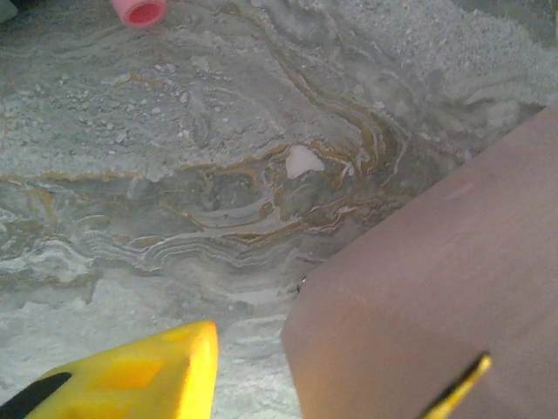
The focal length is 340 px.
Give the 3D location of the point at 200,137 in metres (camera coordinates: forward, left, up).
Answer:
(0.183, 0.044, 0.039)

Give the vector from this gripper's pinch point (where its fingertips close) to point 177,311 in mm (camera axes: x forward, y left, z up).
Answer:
(90, 58, -19)

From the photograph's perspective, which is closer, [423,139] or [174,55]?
[174,55]

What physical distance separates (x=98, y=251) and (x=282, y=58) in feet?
0.467

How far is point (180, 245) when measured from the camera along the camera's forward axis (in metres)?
0.182

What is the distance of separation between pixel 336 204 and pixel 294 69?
79 millimetres

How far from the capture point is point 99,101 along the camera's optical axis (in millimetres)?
174

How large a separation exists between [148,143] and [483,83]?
203 mm

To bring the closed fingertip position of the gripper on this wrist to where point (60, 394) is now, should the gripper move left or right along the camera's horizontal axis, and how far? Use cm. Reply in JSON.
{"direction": "left", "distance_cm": 3.9}

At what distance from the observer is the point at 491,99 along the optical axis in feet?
0.696

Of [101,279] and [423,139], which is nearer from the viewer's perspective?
[101,279]

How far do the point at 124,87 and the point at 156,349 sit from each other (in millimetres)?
150

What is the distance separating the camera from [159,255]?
18.1 centimetres

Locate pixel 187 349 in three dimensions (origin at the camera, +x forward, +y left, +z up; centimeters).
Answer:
(7.3, 2.1, -3.0)

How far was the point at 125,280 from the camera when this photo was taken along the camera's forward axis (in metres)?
0.178

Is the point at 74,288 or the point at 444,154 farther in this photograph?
the point at 444,154

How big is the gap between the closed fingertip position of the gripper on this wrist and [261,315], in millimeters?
101

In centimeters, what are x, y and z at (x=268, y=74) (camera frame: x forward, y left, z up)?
(18.9, 0.8, 7.5)

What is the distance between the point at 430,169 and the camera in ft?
0.676

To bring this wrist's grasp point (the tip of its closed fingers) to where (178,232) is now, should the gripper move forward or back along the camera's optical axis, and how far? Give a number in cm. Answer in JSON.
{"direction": "forward", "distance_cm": 8.9}

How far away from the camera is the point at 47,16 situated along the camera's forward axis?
0.169 m

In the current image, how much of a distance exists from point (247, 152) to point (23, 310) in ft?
0.455

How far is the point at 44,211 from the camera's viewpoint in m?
0.171

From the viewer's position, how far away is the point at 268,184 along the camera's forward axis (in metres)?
0.190

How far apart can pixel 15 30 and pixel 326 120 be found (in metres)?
0.163
